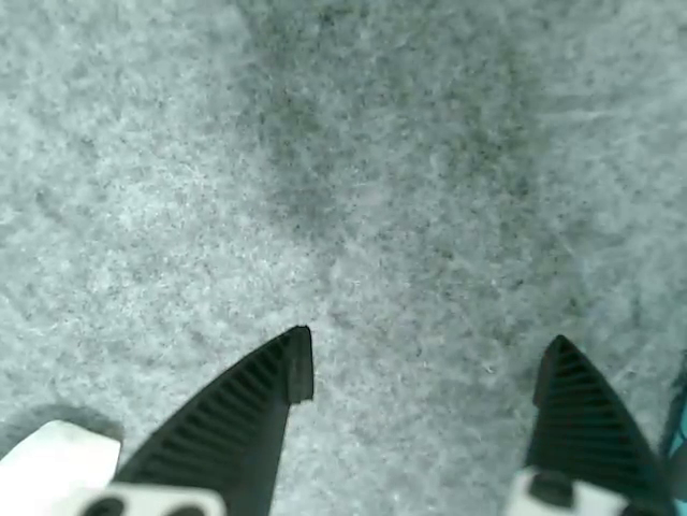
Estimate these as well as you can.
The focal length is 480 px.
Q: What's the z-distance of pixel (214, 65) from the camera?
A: 12.2 cm
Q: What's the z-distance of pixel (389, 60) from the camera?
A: 12.3 cm
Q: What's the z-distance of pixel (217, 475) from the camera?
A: 8.4 cm
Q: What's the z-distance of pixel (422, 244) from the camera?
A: 14.5 cm
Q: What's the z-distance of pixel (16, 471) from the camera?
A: 18.0 cm
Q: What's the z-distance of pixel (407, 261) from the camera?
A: 14.7 cm
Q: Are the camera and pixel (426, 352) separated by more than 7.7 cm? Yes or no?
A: yes
